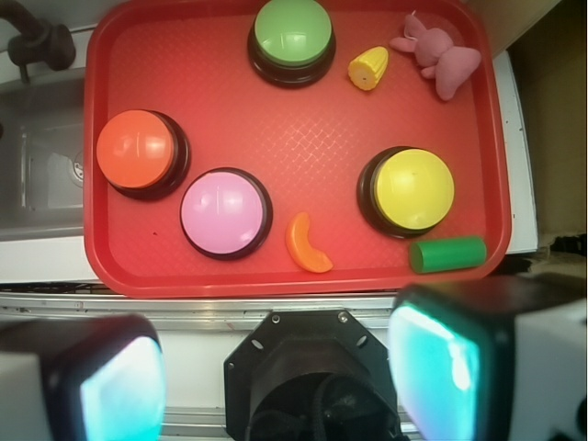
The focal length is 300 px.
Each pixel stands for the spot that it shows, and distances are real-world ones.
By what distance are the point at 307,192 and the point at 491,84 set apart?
8.44 inches

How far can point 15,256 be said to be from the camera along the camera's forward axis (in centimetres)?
28.8

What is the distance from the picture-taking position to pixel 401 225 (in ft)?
0.88

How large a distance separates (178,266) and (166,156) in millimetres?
103

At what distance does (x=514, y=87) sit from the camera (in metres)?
0.31

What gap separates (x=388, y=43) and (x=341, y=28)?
0.05 metres

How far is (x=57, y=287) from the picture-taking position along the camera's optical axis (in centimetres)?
29.0

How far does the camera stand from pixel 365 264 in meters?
0.29

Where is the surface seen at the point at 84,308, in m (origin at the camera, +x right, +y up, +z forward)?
(-0.193, -0.082, 0.288)

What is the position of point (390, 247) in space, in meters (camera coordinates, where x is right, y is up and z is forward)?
(0.109, -0.022, 0.293)

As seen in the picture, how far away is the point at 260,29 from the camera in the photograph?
273 millimetres

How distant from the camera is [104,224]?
0.29 metres

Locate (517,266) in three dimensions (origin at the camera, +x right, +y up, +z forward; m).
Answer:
(0.252, -0.044, 0.304)

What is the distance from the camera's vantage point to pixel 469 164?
0.30 m

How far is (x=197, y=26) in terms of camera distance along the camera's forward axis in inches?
11.81

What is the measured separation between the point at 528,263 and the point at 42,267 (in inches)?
19.79

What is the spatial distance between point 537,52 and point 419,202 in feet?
0.72

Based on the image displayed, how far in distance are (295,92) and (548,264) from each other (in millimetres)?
320
